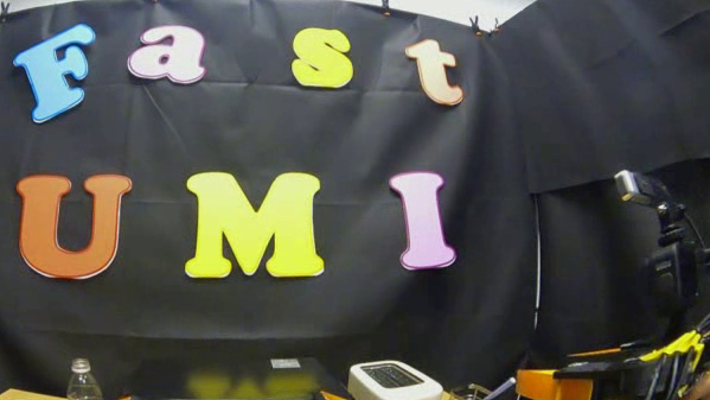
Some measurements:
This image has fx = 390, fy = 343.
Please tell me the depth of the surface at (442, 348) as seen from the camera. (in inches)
36.1

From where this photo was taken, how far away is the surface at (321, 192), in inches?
38.5

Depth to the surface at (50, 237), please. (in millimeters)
676

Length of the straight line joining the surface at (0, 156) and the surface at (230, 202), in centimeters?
64.6

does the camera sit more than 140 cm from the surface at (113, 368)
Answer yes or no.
No

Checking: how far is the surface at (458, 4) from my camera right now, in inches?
58.4

